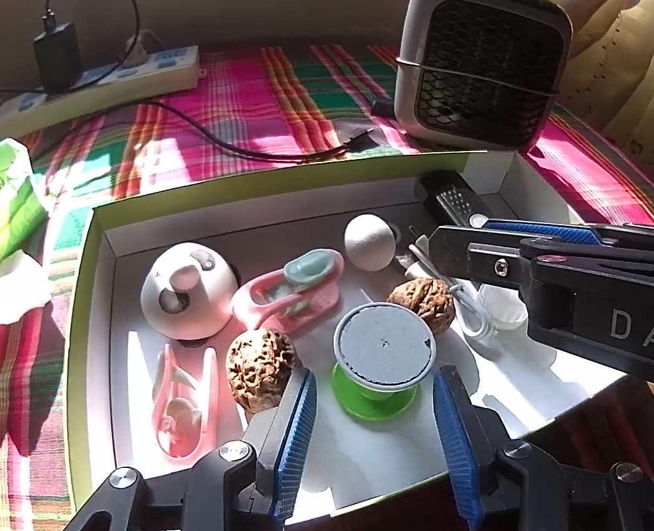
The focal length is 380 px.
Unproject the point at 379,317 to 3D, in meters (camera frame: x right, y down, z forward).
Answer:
(0.018, 0.018, 0.129)

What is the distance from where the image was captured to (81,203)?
212 millimetres

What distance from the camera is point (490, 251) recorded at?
11.3 cm

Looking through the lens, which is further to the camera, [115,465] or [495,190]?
[495,190]

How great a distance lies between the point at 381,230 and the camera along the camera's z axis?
0.559 feet

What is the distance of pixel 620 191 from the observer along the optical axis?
0.266 metres

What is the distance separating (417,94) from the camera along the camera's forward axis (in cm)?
23.9

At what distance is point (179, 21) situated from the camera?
0.410 meters

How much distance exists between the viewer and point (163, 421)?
115 millimetres

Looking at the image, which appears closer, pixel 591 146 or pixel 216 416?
pixel 216 416

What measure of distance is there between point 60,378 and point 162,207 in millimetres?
94

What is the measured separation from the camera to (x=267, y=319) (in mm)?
142

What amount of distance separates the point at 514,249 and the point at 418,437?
0.257 ft

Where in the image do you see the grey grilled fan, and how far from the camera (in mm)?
(482, 63), 214 mm

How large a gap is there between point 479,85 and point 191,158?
0.661ft

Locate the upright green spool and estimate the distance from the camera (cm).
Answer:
(381, 361), 11.8 cm

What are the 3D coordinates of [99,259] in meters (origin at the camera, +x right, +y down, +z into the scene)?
(-0.106, -0.004, 0.155)

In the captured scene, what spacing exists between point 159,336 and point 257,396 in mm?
62

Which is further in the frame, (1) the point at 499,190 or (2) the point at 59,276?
(1) the point at 499,190
